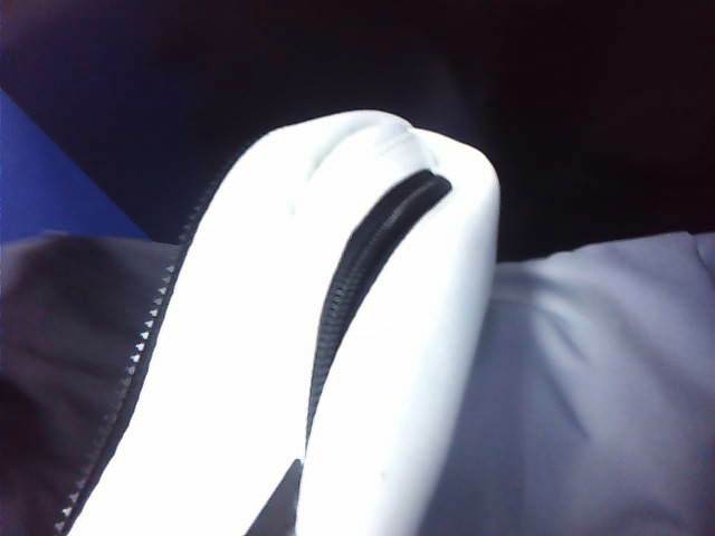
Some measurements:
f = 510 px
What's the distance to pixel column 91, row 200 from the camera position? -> Approximately 65.6 centimeters.
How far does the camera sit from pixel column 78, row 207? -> I'd estimate 64.3 centimeters.
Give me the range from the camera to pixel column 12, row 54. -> Around 33.7 centimeters.
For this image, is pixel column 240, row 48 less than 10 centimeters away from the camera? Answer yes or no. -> no
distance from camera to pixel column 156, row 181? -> Its depth is about 39.2 centimeters.
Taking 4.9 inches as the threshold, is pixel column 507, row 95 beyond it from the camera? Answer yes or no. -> yes
